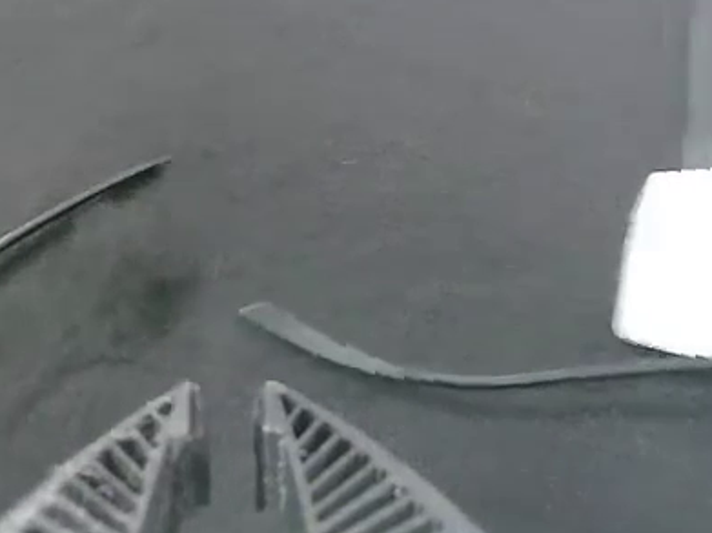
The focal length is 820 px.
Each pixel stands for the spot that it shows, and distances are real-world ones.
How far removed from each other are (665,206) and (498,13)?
3.73 inches

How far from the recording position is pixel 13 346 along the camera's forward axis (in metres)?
0.213

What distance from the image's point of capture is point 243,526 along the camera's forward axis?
0.622 feet

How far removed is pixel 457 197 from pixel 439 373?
0.060 m

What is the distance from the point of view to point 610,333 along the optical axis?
0.737 ft

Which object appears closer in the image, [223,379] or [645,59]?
[223,379]

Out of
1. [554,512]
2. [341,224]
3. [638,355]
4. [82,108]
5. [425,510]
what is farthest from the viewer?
[82,108]

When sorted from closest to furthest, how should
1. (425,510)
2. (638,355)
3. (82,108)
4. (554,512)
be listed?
(425,510)
(554,512)
(638,355)
(82,108)

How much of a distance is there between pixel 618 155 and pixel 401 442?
0.386 ft

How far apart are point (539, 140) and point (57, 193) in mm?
149

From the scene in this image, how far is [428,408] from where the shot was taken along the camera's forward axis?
0.210 m

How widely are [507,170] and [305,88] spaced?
71mm

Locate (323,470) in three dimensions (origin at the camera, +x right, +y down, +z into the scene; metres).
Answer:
(-0.005, 0.029, 0.115)

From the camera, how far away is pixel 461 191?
0.824ft

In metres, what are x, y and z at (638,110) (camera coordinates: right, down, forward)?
(0.088, -0.049, 0.273)

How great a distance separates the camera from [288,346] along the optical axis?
0.218m

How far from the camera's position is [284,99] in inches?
10.70

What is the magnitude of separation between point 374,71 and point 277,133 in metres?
0.042

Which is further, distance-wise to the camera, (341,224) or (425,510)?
(341,224)

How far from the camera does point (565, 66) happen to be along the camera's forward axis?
0.284m

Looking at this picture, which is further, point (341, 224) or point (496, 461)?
point (341, 224)

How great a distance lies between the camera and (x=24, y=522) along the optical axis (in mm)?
96

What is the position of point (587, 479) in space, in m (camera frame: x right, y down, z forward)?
(0.055, 0.051, 0.201)
